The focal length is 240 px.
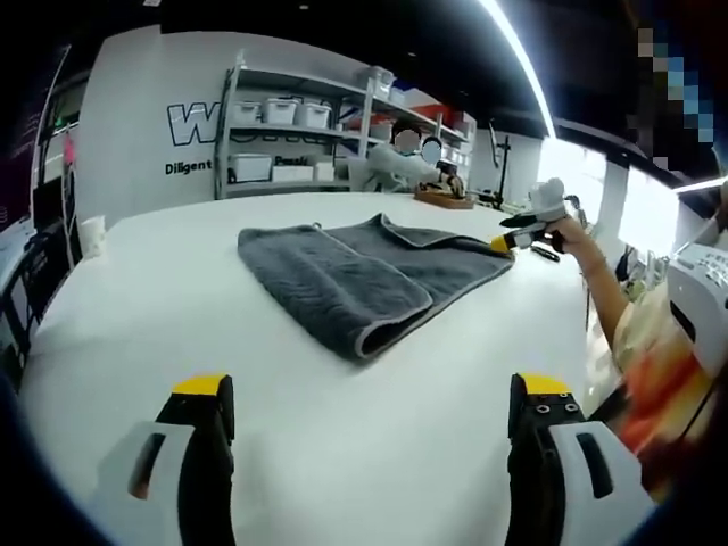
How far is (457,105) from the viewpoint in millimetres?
4057

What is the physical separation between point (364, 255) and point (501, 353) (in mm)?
267

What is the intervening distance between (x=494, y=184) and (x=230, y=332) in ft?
21.014

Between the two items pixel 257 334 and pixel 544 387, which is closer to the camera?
pixel 544 387

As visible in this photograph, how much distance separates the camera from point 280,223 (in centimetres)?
56.4

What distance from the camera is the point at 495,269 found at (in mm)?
432

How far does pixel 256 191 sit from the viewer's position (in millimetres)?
2370

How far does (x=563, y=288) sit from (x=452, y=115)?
558.5 centimetres

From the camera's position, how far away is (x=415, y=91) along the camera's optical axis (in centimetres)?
352.1

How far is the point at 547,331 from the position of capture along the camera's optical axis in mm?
260

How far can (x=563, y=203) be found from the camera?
305 millimetres

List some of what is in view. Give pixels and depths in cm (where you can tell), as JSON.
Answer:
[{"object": "white cup", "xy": [93, 237]}, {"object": "white table", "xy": [171, 319], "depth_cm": 19.5}, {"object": "dark grey towel", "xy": [364, 273], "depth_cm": 33.3}]

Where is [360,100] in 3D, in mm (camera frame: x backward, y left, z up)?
(-2573, 116, 2244)

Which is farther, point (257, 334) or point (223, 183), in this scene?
point (223, 183)

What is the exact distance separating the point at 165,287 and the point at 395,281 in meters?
0.327

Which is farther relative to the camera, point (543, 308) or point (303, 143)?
point (303, 143)

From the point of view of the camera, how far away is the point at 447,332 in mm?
249

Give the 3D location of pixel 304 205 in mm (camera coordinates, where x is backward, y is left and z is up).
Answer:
(-813, 230, 237)
